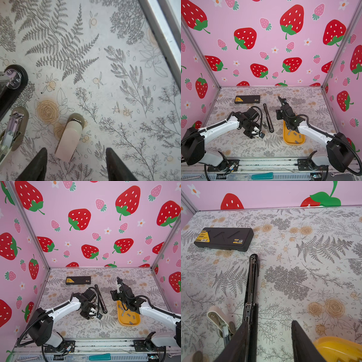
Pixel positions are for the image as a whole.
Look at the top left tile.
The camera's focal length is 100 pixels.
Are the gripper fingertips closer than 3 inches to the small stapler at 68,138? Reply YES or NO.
YES

